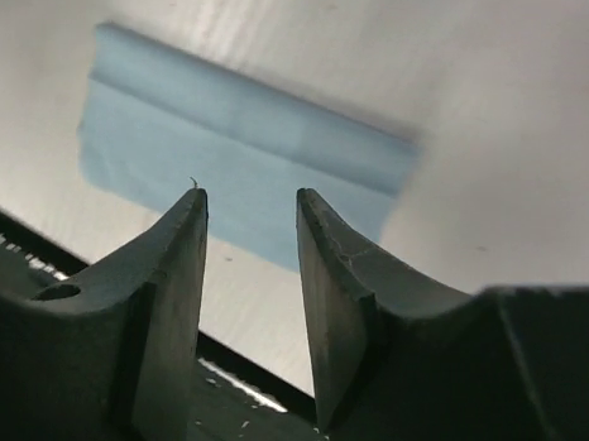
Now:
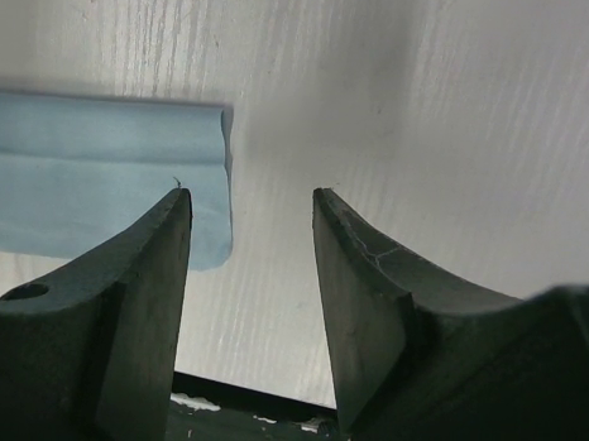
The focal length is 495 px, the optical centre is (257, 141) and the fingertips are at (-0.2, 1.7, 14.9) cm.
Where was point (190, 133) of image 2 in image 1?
[366, 155]
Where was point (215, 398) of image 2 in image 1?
[282, 398]
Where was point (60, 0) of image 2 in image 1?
[297, 0]
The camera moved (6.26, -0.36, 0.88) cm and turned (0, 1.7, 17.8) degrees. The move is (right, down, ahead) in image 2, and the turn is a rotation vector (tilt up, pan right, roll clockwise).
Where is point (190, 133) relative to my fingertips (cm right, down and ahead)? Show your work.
Same point in image 1: (366, 155)
Lens distortion: small
With the camera's turn undone = (366, 155) rotated by (0, -1.7, -17.8) degrees = (350, 123)
Disparity in x = 350 - 190 = 160 px
Pixels from centre = 350 - 257 = 93 px
Depth = (focal length · move right - pixels from centre · move ahead) / disparity = (495 · 6.26 - 93 · 0.88) / 160 = (3098.7 - 81.84) / 160 = 3016.86 / 160 = 18.9 cm
Right of the camera = (x - centre x) · depth / focal length = (190 - 257) · 18.9 / 495 = -2.6 cm
Down from the camera = (y - centre y) · depth / focal length = (133 - 141) · 18.9 / 495 = -0.3 cm
Offset = (right, down, depth) - fingertips = (-2.6, -0.3, 18.9) - (-0.2, 1.7, 14.9) = (-2.4, -2.0, 4.0) cm
Between the fingers? no
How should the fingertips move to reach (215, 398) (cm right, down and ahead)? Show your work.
Same point in image 1: (282, 398)
Lens distortion: small
With the camera's turn undone = (282, 398) rotated by (0, -1.7, -17.8) degrees = (345, 380)
Disparity in x = 345 - 215 = 130 px
Pixels from centre = 345 - 257 = 88 px
Depth = (focal length · move right - pixels from centre · move ahead) / disparity = (495 · 6.26 - 88 · 0.88) / 130 = (3098.7 - 77.44) / 130 = 3021.26 / 130 = 23.2 cm
Right of the camera = (x - centre x) · depth / focal length = (215 - 257) · 23.2 / 495 = -2.0 cm
Down from the camera = (y - centre y) · depth / focal length = (398 - 141) · 23.2 / 495 = 12.0 cm
Offset = (right, down, depth) - fingertips = (-2.0, 12.0, 23.2) - (-0.2, 1.7, 14.9) = (-1.8, 10.3, 8.3) cm
Between the fingers? no
